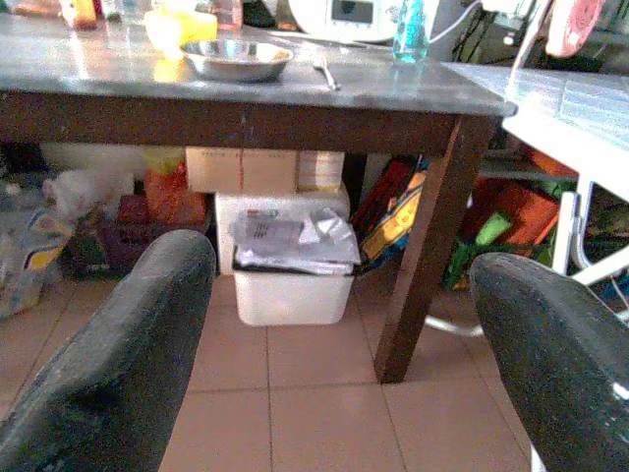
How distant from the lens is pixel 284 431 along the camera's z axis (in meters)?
0.869

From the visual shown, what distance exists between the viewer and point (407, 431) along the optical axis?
2.924 feet

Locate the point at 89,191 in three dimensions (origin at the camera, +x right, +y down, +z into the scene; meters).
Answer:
(-0.620, -0.122, 1.075)

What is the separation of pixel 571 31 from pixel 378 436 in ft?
3.036

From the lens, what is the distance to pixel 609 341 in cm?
6.3

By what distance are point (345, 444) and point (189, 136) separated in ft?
2.311

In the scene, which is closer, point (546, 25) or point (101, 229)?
point (546, 25)

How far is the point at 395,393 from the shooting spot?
3.169 feet

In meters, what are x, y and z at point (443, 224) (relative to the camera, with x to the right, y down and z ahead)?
(0.224, -0.020, 0.710)

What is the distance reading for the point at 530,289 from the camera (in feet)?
0.259

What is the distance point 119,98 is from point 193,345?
512 millimetres

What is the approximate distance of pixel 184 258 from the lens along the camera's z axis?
0.085 meters

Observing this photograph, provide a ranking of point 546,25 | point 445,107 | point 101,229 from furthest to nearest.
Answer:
point 101,229 → point 546,25 → point 445,107

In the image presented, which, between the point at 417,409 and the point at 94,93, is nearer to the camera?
the point at 94,93

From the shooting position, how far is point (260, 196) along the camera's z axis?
1.095 meters

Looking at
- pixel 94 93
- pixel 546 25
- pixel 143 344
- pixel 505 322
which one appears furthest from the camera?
pixel 546 25

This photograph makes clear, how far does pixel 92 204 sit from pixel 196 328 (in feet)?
3.825

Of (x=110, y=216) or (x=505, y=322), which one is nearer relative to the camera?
(x=505, y=322)

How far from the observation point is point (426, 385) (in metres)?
0.992

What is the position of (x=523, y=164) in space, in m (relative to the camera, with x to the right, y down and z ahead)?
(0.546, -0.190, 1.054)

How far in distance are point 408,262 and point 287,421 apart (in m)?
0.448

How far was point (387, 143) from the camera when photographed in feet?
1.983

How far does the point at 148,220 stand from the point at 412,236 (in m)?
0.746
